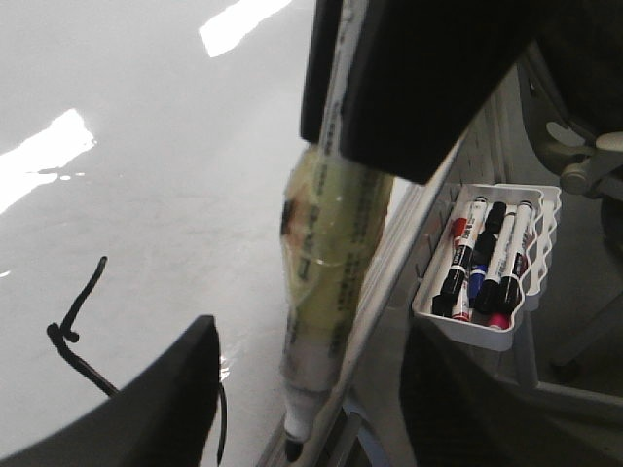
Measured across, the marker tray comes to 12.5 cm.
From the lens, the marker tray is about 40.1 cm away.
